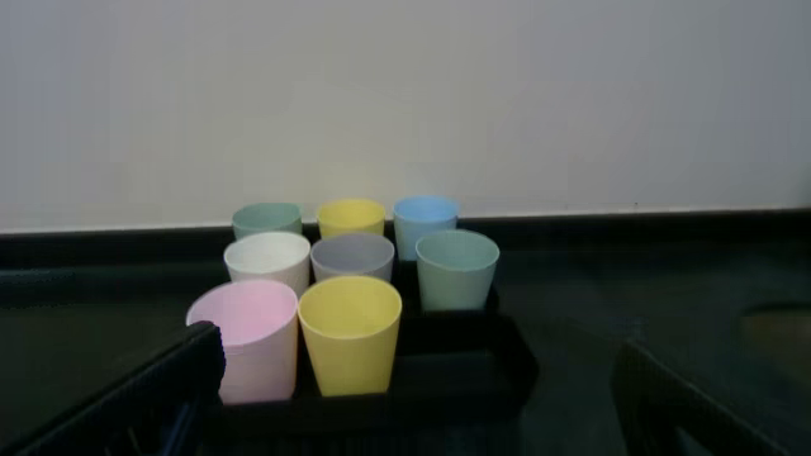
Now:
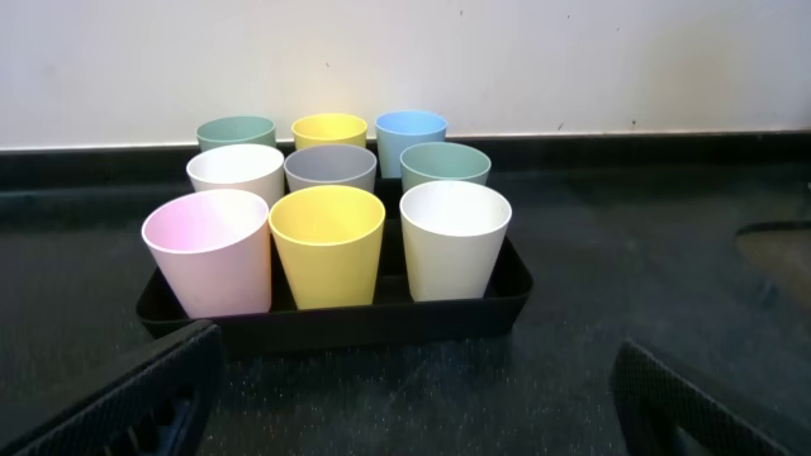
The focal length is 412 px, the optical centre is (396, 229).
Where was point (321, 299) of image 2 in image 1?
[342, 387]
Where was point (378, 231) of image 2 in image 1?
[395, 323]
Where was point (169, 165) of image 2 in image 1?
[202, 244]
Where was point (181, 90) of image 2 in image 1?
[219, 180]
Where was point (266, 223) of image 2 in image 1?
[296, 315]
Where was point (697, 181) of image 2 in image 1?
[702, 258]
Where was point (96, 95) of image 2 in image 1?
[145, 185]
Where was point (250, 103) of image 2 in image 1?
[279, 190]
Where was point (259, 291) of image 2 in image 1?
[286, 378]
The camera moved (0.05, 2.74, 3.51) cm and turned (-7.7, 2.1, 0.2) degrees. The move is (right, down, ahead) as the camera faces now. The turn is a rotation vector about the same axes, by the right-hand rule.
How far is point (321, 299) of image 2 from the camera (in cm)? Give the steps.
In image 1: (342, 387)
Lens distortion: small
Without the rotation = (342, 387) rotated by (7.7, -2.1, -0.2) degrees = (330, 327)
Shift in y = 327 - 299 = 28 px
Pixels from centre = 327 - 229 = 98 px
Depth = (focal length · move down - pixels from centre · move ahead) / shift = (412 · 2.74 - 98 · 3.51) / 28 = (1128.88 - 343.98) / 28 = 784.9 / 28 = 28.0 cm
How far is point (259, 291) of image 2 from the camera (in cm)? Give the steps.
In image 1: (286, 378)
Lens distortion: small
Without the rotation = (286, 378) rotated by (7.7, -2.1, -0.2) degrees = (275, 320)
Shift in y = 320 - 291 = 29 px
Pixels from centre = 320 - 229 = 91 px
Depth = (focal length · move down - pixels from centre · move ahead) / shift = (412 · 2.74 - 91 · 3.51) / 29 = (1128.88 - 319.41) / 29 = 809.47 / 29 = 27.9 cm
